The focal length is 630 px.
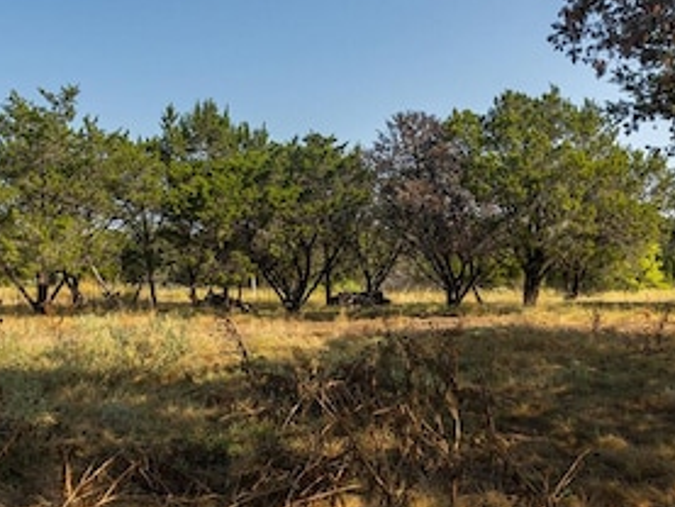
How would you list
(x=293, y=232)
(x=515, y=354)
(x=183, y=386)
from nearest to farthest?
(x=183, y=386) < (x=515, y=354) < (x=293, y=232)

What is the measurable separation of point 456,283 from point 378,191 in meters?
5.80

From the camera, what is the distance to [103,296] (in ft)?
97.8

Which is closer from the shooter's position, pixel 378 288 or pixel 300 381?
pixel 300 381

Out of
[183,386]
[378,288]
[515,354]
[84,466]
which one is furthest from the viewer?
[378,288]

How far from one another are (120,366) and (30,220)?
1371cm

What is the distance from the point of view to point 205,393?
7758mm

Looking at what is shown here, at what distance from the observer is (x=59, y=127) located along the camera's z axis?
2272 centimetres

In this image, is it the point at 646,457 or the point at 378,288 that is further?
the point at 378,288

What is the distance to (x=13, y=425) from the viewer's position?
5.50 m

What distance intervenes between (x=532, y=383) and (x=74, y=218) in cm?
1842

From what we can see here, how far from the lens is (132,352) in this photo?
33.2ft

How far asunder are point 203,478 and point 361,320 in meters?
13.2

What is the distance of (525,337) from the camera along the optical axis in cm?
1298

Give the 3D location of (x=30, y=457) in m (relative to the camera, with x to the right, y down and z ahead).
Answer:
(-2.65, 1.76, 5.16)

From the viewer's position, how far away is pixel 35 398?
706cm

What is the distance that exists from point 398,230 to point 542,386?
17.4 meters

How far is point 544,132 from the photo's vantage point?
27657 millimetres

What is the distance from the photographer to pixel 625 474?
5.10 meters

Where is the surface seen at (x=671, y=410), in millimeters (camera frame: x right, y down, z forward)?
(3693, 1780, 7227)

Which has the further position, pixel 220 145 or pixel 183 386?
pixel 220 145

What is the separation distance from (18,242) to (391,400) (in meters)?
18.4

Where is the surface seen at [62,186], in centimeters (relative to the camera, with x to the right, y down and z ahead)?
(-985, -233, 2189)
